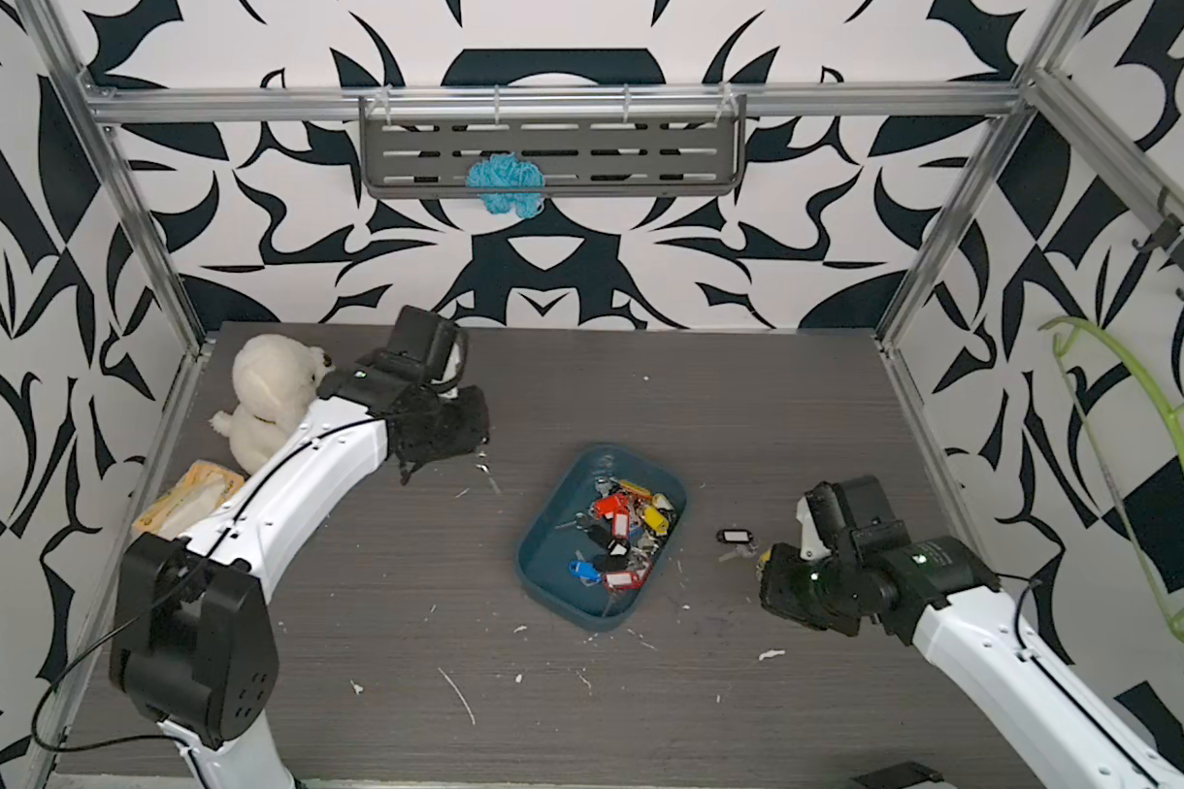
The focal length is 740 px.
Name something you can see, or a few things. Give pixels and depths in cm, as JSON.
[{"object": "black tag key", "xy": [741, 542], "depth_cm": 98.5}, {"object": "teal scrunchie", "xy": [506, 183], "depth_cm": 92.3}]
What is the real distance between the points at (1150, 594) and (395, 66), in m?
1.004
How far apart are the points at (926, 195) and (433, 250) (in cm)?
73.3
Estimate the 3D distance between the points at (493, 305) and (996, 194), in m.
0.742
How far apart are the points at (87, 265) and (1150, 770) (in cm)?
114.1
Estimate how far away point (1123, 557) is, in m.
0.740
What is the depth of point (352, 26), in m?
0.879
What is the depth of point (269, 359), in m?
0.914
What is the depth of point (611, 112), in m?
0.930
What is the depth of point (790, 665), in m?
0.883
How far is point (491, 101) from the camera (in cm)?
92.4
